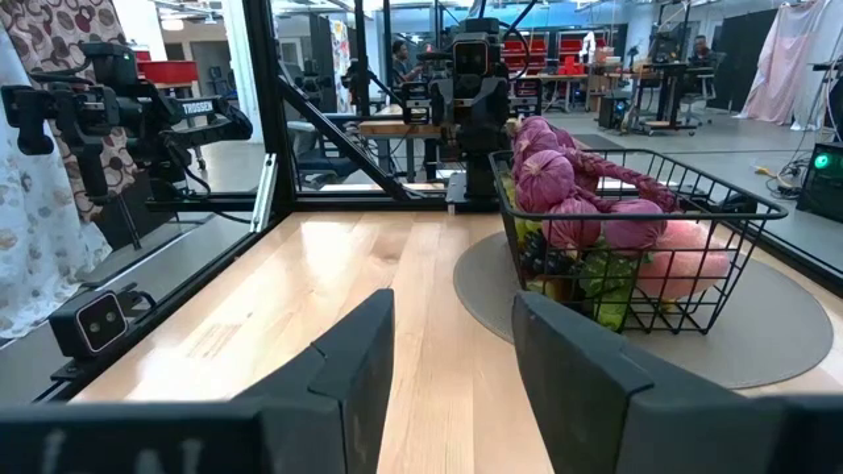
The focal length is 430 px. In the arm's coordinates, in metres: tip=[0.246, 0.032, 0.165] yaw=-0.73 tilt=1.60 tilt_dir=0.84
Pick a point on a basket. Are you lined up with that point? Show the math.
Basket: pixel (648, 290)
Going straight down, the gripper lands: below the picture
Gap right in the picture ≈ 0.194 m
Gap up in the picture ≈ 0.261 m
Picture right, in the arm's axes = (cos(yaw), sin(yaw)) = (cos(-0.73), sin(-0.73)) = (0.745, -0.667)
Picture up, in the arm's axes = (-sin(yaw), cos(yaw)) = (0.667, 0.745)
Move = gap right × picture right + gap up × picture up = 0.194 × (0.745, -0.667) + 0.261 × (0.667, 0.745) = (0.319, 0.065) m
Goal = tip + move = (0.246, 0.032) + (0.319, 0.065) = (0.565, 0.097) m
Distance to move = √(0.319² + 0.065²) = 0.326 m
Lined up (within 0.02 m)? 0.326 ≥ 0.02, so no
